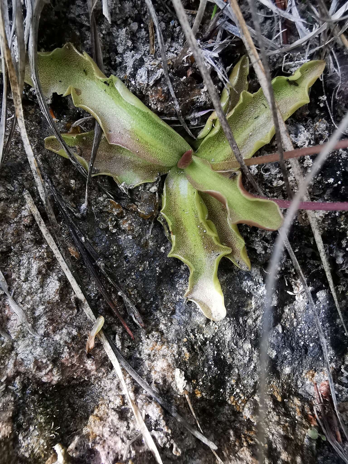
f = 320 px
Question: Checking: how far is the green leaf located at (x=109, y=105) from my camera right now? (Unit: cm) Format: JSON
Answer: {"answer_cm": 8.8}

Question: how about the butterwort plant located at (x=184, y=166), is it farther than 20 cm from the camera
Format: JSON
Answer: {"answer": false}

Question: Tell me the distance between the camera and the brown dried leaf fragment located at (x=94, y=333). (Unit: cm) Format: JSON
Answer: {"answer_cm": 8.6}

Question: Does the point at (x=177, y=293) lie beyond 5 cm of the camera? Format: JSON
Answer: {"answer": true}

Question: What depth does the camera see the point at (x=61, y=114) at? (Unit: cm) Format: JSON
Answer: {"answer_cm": 9.6}

Question: Find out if the point at (x=64, y=247) is farther than 5 cm from the camera
Format: JSON
Answer: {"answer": true}

Question: Quick one: depth of the point at (x=195, y=125)? (Unit: cm) Format: JSON
Answer: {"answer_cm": 9.6}

Question: Compute the norm of the vector from the brown dried leaf fragment located at (x=94, y=333) to the green leaf located at (x=109, y=105). (Unit: cm) Format: JSON
Answer: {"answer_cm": 6.2}

